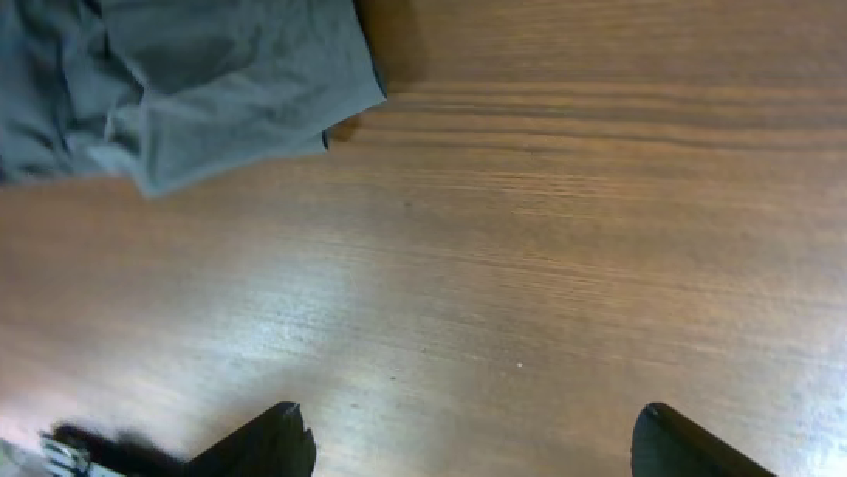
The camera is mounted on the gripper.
Question: For the next grasp on the grey cloth at column 169, row 75, shift left or shift right?
Answer: Left.

Question: Ignoring left-right and up-down, how far ahead of the fingers along the tool axis is the grey cloth at column 169, row 75? Use centimetres.
Answer: 28.1 cm.

